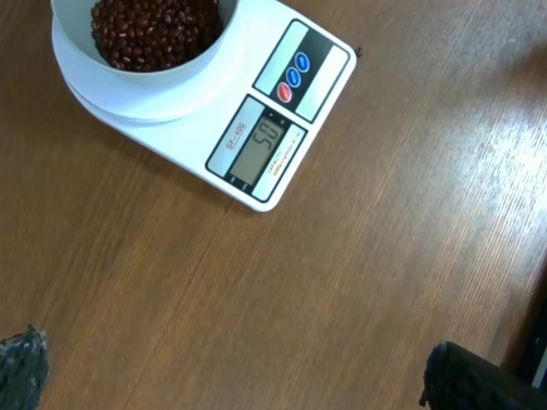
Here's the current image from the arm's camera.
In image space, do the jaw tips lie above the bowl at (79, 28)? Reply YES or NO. NO.
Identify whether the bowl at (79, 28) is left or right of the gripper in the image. Left.
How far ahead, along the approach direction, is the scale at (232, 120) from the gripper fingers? 24.2 cm.
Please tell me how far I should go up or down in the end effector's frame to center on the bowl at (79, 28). Up by 6.6 cm.
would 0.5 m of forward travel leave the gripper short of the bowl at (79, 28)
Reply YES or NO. NO.
